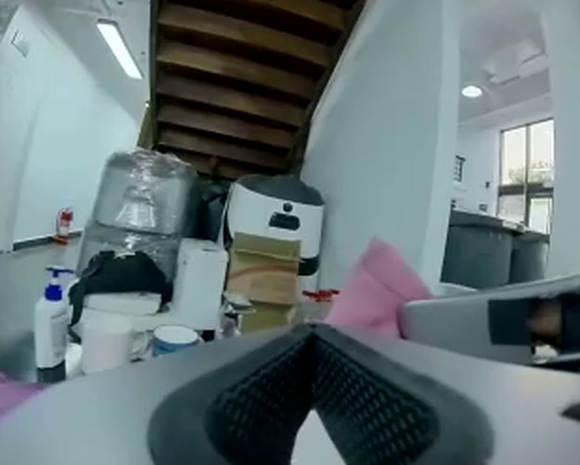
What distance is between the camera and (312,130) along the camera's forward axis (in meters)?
2.50

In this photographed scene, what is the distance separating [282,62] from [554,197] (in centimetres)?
189.2

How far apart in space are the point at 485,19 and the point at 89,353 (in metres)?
6.81

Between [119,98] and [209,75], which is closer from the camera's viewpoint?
[209,75]

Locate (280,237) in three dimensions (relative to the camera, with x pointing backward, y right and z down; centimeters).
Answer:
(-147.8, -4.9, 2.5)

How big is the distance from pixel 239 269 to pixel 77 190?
348.9 centimetres

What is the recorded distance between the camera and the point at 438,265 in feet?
2.98

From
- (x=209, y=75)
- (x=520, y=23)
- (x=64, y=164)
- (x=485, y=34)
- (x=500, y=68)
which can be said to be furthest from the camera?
(x=500, y=68)

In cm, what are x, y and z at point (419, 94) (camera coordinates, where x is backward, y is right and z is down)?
(-98.8, 52.8, -55.4)

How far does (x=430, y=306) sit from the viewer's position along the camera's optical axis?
123 mm

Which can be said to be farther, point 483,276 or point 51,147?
point 51,147

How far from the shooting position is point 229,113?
2178 mm

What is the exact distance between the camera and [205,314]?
1.15m

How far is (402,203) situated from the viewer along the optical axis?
104.0cm

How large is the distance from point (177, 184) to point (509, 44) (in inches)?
272.96

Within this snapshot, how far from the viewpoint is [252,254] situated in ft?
4.05

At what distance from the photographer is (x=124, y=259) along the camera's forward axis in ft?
3.63

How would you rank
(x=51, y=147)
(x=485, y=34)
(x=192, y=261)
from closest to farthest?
(x=192, y=261) → (x=51, y=147) → (x=485, y=34)

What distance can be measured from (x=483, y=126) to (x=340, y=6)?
6.83 m

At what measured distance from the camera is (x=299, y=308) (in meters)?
1.28

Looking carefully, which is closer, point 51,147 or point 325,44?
point 325,44

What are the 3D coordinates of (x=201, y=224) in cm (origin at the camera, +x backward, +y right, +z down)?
(-223.1, -70.6, -5.8)

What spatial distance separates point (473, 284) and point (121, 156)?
72.73 inches
